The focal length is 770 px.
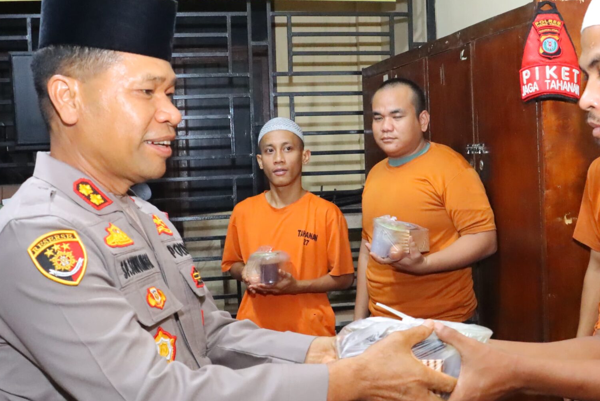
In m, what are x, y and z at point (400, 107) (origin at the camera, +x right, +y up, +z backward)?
(0.44, 0.40, -3.31)

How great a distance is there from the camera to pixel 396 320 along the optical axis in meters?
1.67

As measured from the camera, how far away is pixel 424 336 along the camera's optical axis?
1512mm

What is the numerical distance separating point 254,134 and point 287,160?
1.35m

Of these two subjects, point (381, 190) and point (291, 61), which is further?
point (291, 61)

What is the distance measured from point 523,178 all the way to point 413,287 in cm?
66

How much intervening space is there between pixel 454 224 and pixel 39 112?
2.58m

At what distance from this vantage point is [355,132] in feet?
16.5

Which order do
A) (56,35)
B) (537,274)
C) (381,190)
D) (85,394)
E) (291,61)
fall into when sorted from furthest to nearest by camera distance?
(291,61), (381,190), (537,274), (56,35), (85,394)

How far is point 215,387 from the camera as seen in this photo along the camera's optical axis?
137cm

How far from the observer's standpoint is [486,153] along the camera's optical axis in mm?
3156

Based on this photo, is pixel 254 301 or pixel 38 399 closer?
pixel 38 399

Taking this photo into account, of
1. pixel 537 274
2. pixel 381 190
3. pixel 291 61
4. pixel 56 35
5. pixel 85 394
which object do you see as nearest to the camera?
pixel 85 394

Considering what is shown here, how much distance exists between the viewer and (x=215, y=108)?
5207 mm

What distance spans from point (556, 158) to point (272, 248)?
1.41 m

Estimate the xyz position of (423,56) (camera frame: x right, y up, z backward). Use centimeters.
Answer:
(60, 70, -374)

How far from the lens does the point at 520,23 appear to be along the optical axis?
2828mm

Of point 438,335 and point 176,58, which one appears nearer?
point 438,335

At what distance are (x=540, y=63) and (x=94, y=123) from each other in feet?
5.68

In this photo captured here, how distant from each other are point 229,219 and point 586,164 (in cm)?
246

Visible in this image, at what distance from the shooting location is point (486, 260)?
323 cm

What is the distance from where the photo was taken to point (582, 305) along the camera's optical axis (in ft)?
8.63

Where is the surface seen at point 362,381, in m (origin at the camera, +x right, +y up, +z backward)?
(0.12, -0.34, -1.43)
